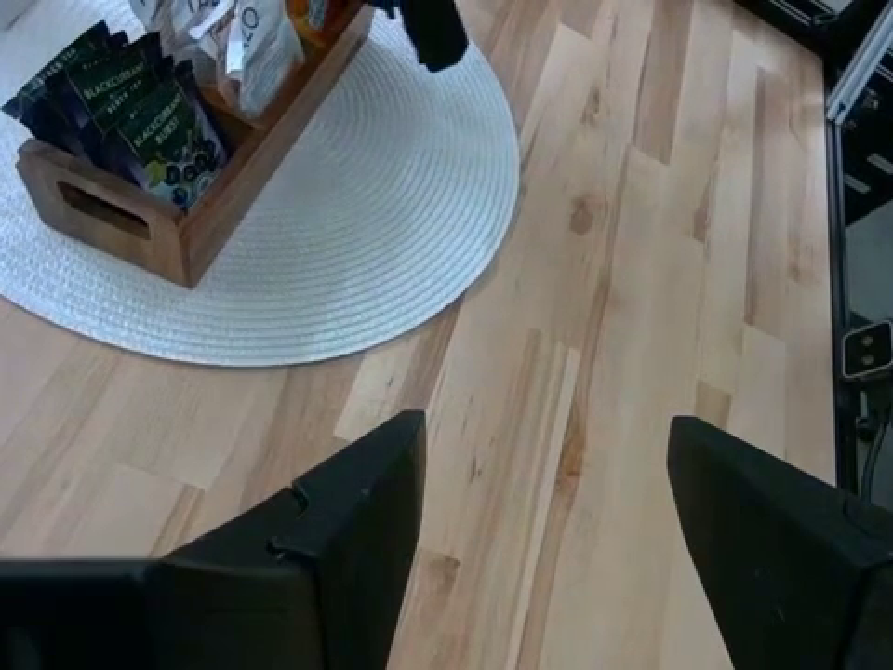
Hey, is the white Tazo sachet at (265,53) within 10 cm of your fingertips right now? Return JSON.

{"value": false}

